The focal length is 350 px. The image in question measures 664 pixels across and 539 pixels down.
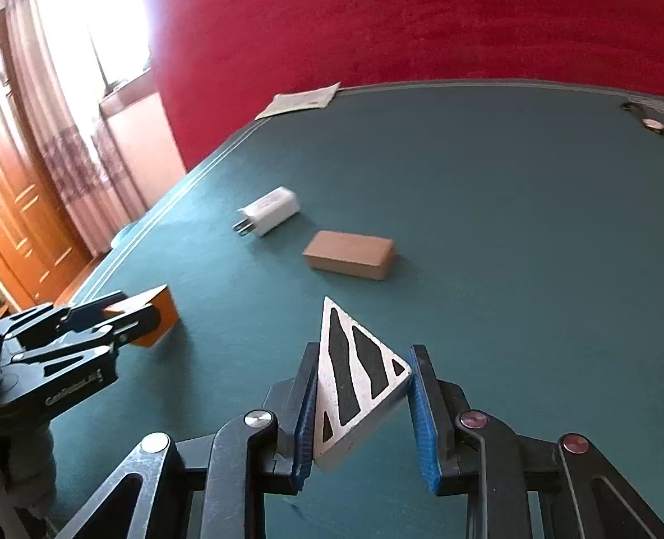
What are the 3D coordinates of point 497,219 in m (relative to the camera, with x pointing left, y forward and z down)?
(-0.122, 0.233, -0.037)

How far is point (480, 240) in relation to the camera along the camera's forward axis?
0.22 m

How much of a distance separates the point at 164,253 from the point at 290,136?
0.25m

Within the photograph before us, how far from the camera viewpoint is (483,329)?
0.572 ft

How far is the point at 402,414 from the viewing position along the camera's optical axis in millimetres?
154

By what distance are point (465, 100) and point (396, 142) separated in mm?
156

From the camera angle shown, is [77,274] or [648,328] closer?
[648,328]

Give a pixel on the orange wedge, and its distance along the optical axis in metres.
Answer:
(164, 324), 0.231 metres

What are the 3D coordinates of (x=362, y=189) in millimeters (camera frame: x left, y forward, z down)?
(-27, 310, -73)

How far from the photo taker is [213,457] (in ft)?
0.21

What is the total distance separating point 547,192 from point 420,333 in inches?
6.70

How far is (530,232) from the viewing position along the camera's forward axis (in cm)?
21.4

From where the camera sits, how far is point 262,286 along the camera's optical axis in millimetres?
250

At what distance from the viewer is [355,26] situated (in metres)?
0.52

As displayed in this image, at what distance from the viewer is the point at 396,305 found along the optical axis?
0.669 feet

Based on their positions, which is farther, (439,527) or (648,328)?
(648,328)

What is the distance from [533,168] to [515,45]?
34.2cm
